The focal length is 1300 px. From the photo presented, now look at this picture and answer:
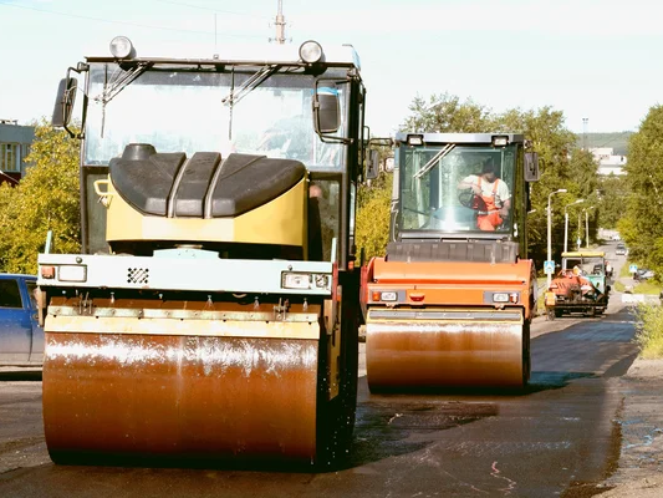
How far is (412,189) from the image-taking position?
61.4 ft

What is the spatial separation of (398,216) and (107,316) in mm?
10056

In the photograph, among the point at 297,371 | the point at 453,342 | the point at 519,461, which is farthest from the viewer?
the point at 453,342

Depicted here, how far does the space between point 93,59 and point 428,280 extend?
671 centimetres

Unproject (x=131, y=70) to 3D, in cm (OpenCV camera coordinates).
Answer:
(-161, -143, 1047)

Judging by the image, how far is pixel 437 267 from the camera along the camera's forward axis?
16.3 m

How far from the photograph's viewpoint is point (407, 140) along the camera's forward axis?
1854cm

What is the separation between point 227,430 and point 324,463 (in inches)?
38.1

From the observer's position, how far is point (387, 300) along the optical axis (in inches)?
633

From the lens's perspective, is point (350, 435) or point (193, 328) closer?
point (193, 328)

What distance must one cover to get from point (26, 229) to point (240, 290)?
1349 inches

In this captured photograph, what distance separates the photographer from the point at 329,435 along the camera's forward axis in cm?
957

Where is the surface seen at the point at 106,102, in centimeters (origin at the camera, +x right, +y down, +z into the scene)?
(-180, -117, 1042)

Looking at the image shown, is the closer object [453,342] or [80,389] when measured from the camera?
[80,389]

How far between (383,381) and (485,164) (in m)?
4.05

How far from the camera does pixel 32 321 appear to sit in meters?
17.5

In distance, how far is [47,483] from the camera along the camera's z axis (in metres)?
8.67

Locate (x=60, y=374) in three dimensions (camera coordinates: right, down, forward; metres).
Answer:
(-1.85, 0.85, 8.88)

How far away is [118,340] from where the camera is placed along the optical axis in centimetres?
892

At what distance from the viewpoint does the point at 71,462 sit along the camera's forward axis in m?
9.32

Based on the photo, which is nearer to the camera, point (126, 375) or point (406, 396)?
point (126, 375)

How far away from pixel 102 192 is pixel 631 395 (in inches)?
338

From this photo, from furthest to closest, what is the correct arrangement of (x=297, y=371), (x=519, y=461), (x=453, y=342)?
(x=453, y=342) > (x=519, y=461) > (x=297, y=371)
